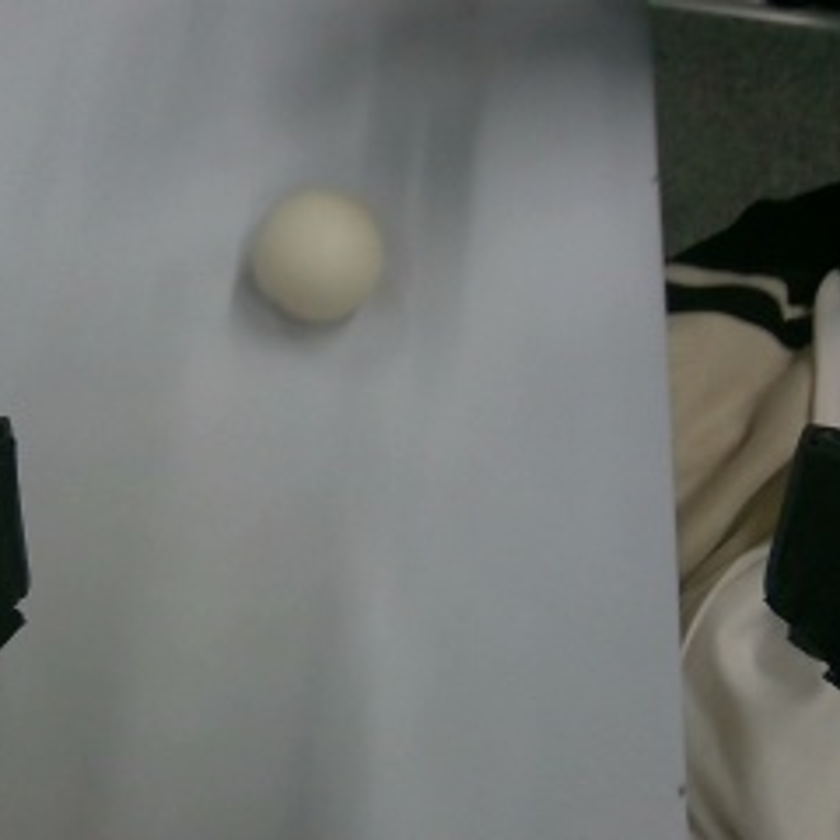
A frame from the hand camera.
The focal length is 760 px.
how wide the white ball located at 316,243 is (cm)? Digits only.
4

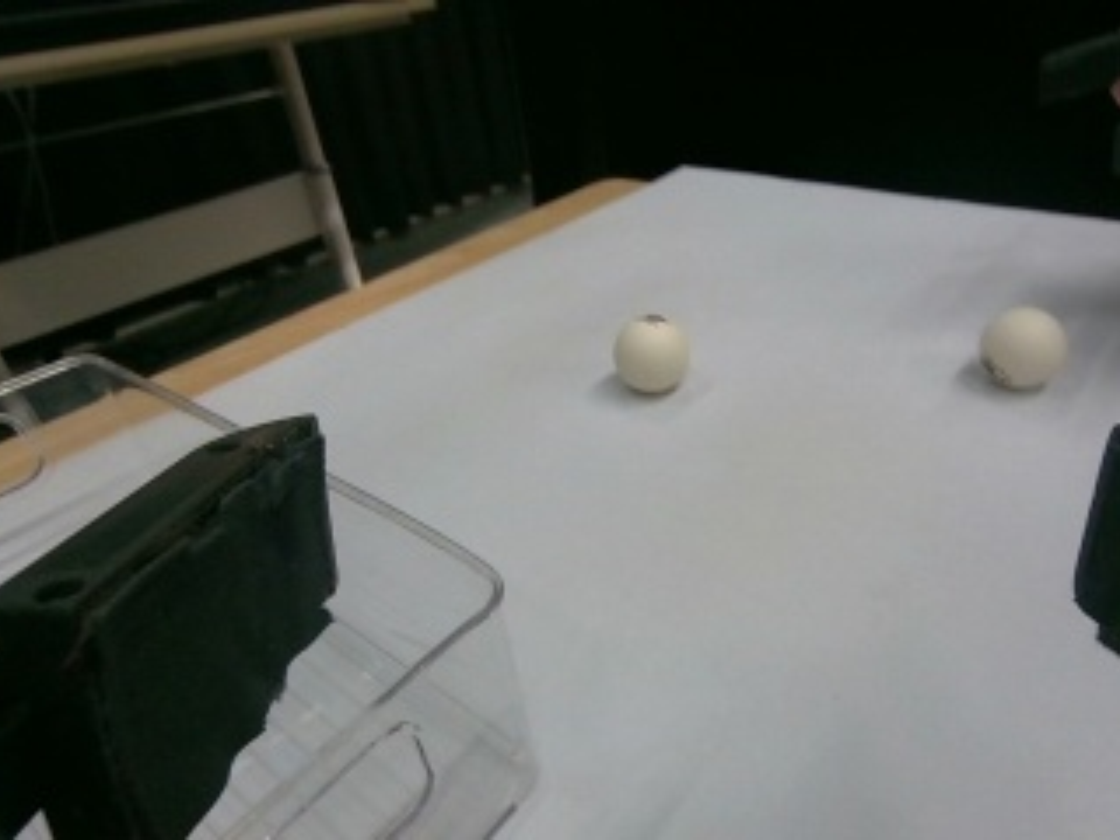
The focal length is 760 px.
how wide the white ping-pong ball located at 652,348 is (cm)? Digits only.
4

